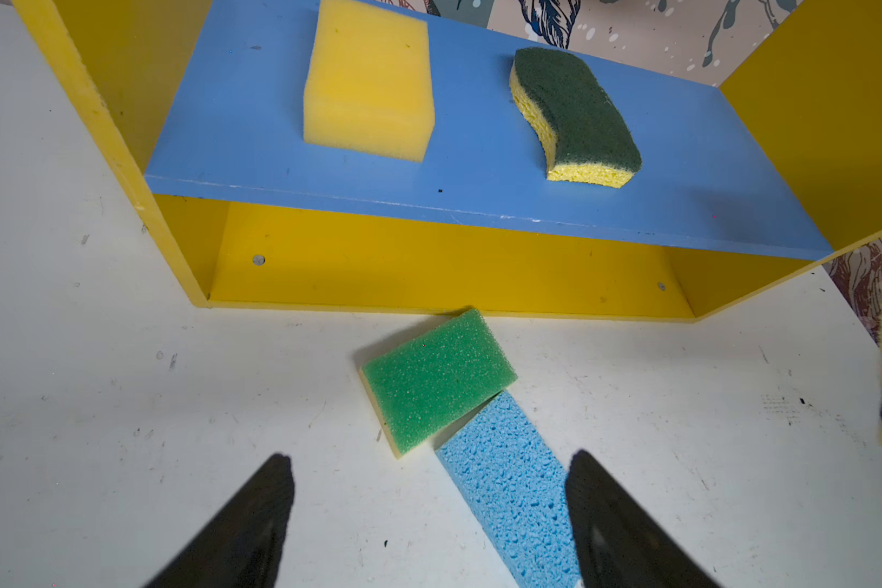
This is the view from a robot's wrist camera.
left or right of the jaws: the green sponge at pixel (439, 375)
right
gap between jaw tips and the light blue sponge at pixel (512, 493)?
21.7 cm
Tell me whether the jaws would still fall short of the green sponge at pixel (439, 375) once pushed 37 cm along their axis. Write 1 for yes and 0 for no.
0
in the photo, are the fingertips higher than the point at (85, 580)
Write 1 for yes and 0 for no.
1
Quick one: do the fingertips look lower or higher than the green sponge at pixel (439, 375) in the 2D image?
lower
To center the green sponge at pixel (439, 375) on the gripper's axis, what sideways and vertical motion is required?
1.3 cm to the right / 12.1 cm down
